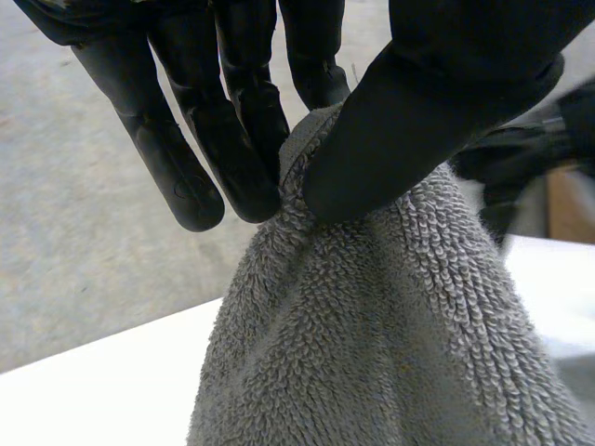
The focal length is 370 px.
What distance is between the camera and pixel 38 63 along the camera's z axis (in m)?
0.60

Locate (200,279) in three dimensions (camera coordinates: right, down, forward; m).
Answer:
(-0.204, 0.111, 0.759)

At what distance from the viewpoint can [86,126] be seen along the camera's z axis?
0.64m

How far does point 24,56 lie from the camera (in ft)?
1.94

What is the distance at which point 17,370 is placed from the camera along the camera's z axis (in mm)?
621

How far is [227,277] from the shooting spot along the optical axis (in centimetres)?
78.3

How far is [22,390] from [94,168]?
371 mm

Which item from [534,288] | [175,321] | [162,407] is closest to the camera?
[162,407]

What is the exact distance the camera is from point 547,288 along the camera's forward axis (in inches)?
21.46

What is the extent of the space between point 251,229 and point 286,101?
0.29 metres

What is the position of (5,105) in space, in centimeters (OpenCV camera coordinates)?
(-47.4, -19.5, 58.5)

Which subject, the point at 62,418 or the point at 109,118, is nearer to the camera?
the point at 62,418

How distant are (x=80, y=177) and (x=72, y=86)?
0.507 feet

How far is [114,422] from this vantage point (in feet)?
1.42

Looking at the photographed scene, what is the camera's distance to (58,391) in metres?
0.53

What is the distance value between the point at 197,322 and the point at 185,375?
176 mm

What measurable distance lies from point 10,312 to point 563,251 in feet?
3.25

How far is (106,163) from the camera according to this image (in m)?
0.66

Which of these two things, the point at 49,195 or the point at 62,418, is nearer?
the point at 62,418

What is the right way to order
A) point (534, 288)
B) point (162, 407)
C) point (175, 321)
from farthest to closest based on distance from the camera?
1. point (175, 321)
2. point (534, 288)
3. point (162, 407)

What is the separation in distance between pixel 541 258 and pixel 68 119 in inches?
34.30

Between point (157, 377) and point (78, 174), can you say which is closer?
point (157, 377)

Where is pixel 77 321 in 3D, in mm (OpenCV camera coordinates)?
(-405, 174, 664)
